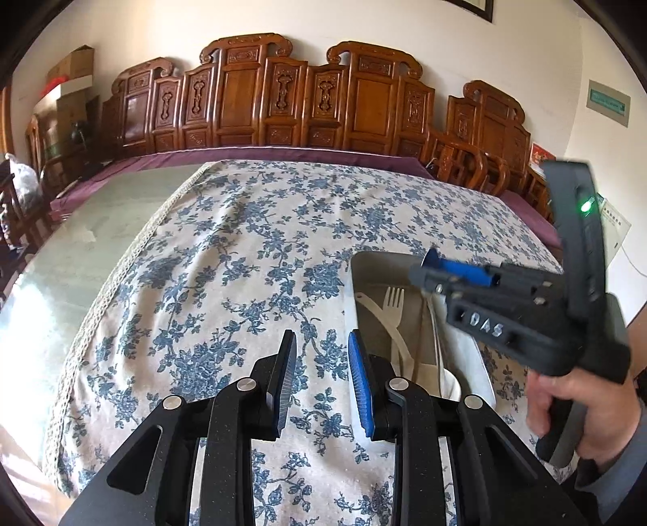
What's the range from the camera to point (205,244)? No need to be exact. 34 centimeters.
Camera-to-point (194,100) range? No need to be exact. 99 centimeters from the camera.
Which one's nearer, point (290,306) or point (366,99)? Point (290,306) is the nearer one.
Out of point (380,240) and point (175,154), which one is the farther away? I'd go with point (175,154).
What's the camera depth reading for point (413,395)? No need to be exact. That's 7 centimeters.
